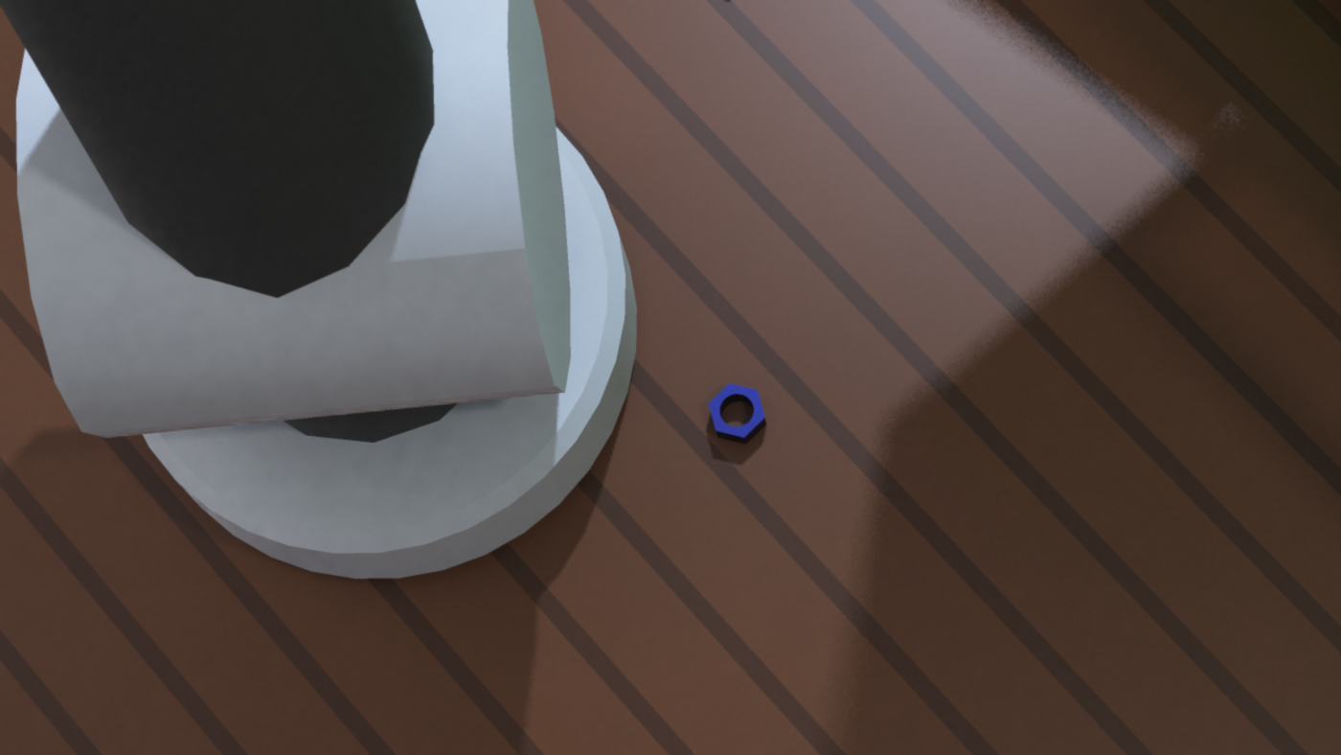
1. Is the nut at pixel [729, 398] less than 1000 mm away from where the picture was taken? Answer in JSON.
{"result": true}
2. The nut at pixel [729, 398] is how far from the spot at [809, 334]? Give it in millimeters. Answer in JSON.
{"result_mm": 27}
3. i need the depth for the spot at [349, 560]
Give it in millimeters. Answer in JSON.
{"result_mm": 787}
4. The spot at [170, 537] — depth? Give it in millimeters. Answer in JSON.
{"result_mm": 817}
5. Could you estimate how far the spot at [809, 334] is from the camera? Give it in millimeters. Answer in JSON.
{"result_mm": 816}
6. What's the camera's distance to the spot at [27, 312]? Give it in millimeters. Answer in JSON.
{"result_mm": 838}
